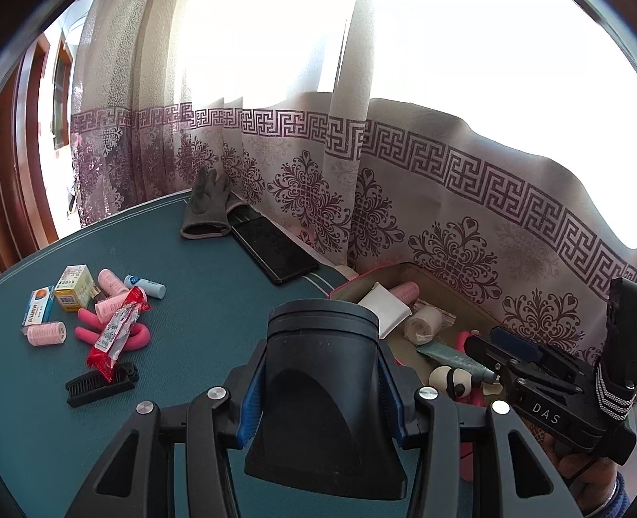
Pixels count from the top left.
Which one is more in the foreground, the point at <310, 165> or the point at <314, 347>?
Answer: the point at <314, 347>
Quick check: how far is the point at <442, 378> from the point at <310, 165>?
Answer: 368mm
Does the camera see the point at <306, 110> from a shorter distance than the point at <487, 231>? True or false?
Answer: false
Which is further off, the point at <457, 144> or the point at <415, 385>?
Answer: the point at <457, 144>
